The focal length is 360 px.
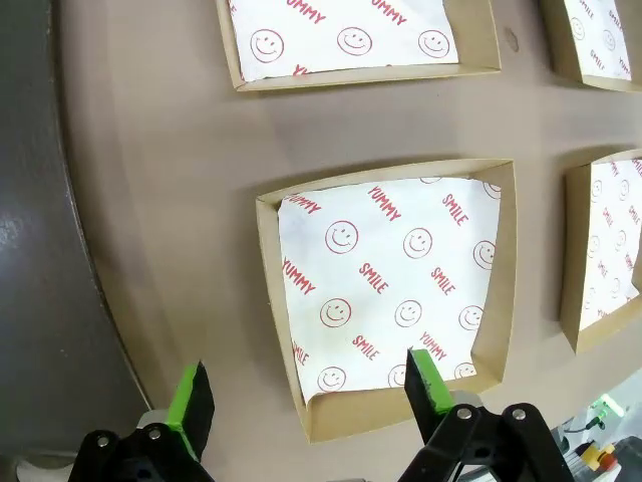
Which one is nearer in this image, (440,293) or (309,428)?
(309,428)

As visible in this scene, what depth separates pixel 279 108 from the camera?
170 mm

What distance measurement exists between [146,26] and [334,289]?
175 millimetres

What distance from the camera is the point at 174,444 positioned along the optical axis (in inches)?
3.28

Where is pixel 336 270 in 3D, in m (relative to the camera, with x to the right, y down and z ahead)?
(0.009, 0.013, 0.197)

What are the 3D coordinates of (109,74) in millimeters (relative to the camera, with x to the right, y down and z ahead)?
(-107, -87, 149)

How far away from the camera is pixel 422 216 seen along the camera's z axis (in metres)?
0.20

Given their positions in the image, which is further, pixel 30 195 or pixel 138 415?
pixel 138 415

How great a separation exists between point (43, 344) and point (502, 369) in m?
0.29

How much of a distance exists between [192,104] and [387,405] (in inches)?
8.01

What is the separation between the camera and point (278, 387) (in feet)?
0.69

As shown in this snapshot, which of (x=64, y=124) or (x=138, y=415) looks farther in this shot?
(x=138, y=415)

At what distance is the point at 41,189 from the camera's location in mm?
152

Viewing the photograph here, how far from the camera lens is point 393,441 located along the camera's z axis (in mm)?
241

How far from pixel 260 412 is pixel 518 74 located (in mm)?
269

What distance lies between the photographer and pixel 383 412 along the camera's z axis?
0.670 feet

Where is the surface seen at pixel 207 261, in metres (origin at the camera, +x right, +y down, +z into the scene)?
(-0.059, 0.008, 0.183)

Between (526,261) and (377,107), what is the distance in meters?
0.14

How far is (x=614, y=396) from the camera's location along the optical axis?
1.515ft

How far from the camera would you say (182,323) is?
0.620ft

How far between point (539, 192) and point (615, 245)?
0.387ft
